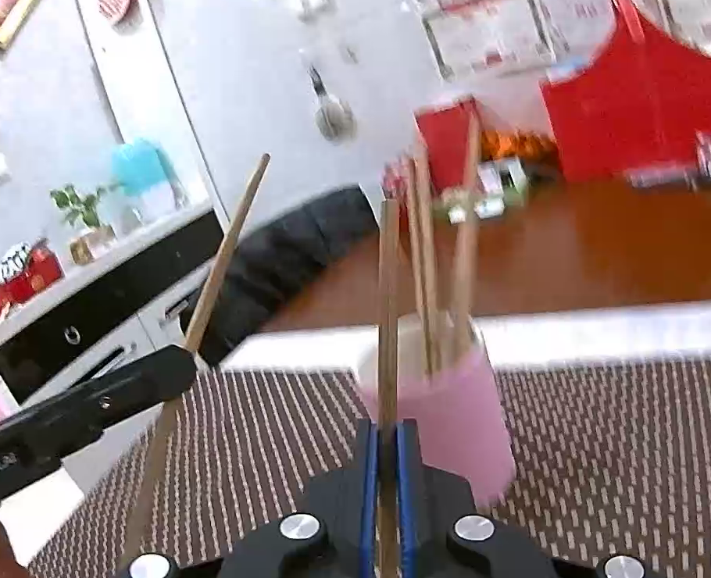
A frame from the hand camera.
I want the one farther from the camera, point [485, 221] or point [655, 394].
Options: point [485, 221] | point [655, 394]
point [485, 221]

How far is point [337, 251] from me, looking through this camera?
Options: 158.2 cm | 93.8 cm
93.8 cm

When you look at this photo, can you tell me which of the two, point [694, 247] or point [441, 333], is positioned farther away from the camera that took it?
Options: point [441, 333] | point [694, 247]
point [694, 247]

what depth is point [191, 143] at
Options: 143.9 cm | 66.9 cm
143.9 cm

What depth would a depth sensor at the camera report for point [302, 80]?
Options: 55.1 cm | 120.1 cm
120.1 cm

Taking depth into account, what's the distance between point [655, 394] and point [302, 80]?
Options: 116.3 cm | 167.2 cm
116.3 cm

